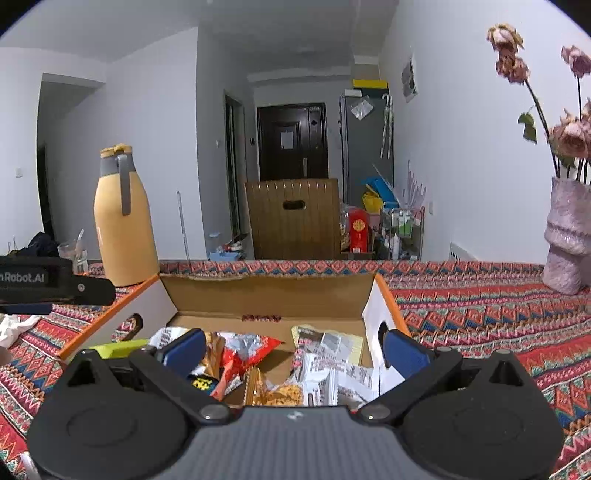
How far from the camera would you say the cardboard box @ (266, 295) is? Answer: 0.38 m
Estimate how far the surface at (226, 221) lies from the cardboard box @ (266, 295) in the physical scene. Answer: 3.16 m
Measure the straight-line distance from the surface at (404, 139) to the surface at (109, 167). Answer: 2.41 m
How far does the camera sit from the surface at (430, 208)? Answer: 1.69 m
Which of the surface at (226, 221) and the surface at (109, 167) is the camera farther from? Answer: the surface at (226, 221)
